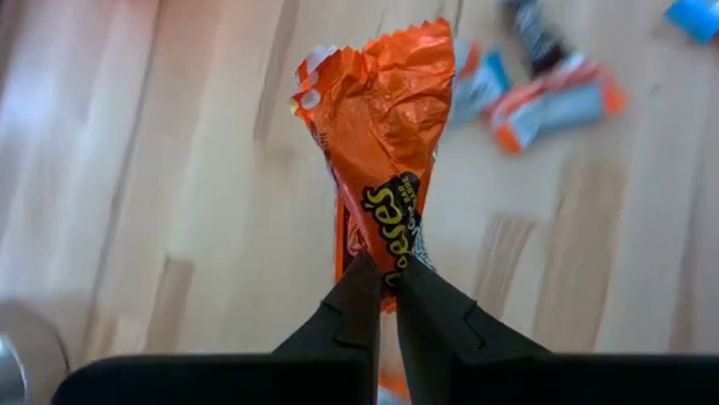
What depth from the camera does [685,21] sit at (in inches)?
10.62

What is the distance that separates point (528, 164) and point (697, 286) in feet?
0.44

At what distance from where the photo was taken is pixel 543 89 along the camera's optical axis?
26.2 cm

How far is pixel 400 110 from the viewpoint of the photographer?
0.09 meters

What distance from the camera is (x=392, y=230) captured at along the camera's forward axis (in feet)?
0.30

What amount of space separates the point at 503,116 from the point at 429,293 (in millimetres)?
217

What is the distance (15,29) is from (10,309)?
21.8cm

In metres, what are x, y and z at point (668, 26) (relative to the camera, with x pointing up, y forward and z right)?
(0.122, 0.275, 0.215)

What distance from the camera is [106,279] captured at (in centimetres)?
28.6

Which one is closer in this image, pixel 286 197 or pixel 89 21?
pixel 286 197

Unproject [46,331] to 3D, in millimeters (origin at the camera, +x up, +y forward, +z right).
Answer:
(-94, 280, -229)

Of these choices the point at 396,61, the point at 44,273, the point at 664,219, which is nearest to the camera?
the point at 396,61

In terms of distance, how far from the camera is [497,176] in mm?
274

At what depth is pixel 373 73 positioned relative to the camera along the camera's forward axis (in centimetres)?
9.0

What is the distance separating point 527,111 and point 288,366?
26.8 cm

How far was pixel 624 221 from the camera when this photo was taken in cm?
26.7

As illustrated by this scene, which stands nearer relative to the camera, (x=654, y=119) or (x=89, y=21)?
(x=654, y=119)
